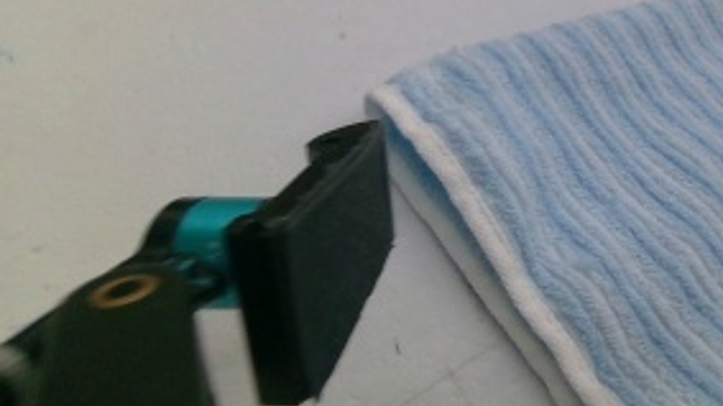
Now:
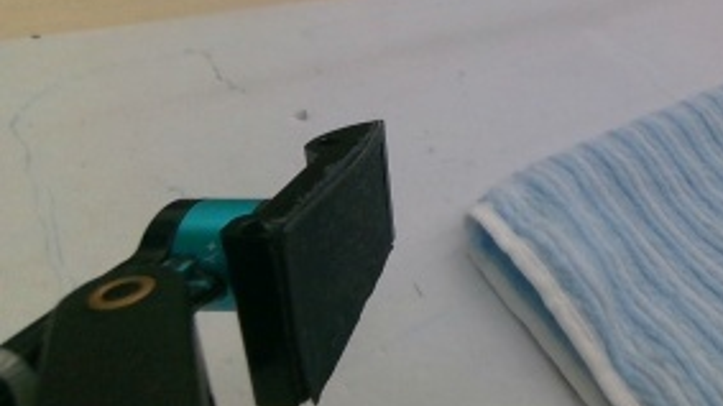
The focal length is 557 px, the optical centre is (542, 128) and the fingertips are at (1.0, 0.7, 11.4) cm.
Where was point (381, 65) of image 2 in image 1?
out of view
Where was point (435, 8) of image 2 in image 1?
out of view
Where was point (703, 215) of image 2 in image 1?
[654, 121]
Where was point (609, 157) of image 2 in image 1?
[549, 49]
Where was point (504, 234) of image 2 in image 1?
[409, 118]
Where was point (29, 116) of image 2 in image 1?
out of view
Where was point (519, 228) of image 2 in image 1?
[429, 113]
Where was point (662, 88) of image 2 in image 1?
out of view
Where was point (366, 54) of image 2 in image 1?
out of view
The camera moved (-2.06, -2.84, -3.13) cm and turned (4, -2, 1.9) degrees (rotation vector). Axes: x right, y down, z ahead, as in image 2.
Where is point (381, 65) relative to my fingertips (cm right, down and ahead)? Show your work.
Match in image 1: out of view, so can't triangulate
Depth by eye ≈ 28.5 cm
Right of the camera = (x − centre x) × depth / focal length = (381 − 542) × 28.5 / 557 = -8.2 cm
Down from the camera = (y − centre y) × depth / focal length = (65 − 128) × 28.5 / 557 = -3.2 cm
From the fingertips = (right, down, depth) − fingertips = (-8.2, -3.2, 28.5) − (1.0, 0.7, 11.4) = (-9.2, -3.9, 17.1) cm
Between the fingers? no
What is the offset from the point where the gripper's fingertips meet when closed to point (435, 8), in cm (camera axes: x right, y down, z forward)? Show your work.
Match in image 1: out of view, so can't triangulate
Depth by eye ≈ 34.0 cm
Right of the camera = (x − centre x) × depth / focal length = (435 − 542) × 34.0 / 557 = -6.5 cm
Down from the camera = (y − centre y) × depth / focal length = (8 − 128) × 34.0 / 557 = -7.3 cm
From the fingertips = (right, down, depth) − fingertips = (-6.5, -7.3, 34.0) − (1.0, 0.7, 11.4) = (-7.5, -8.0, 22.6) cm
Between the fingers? no
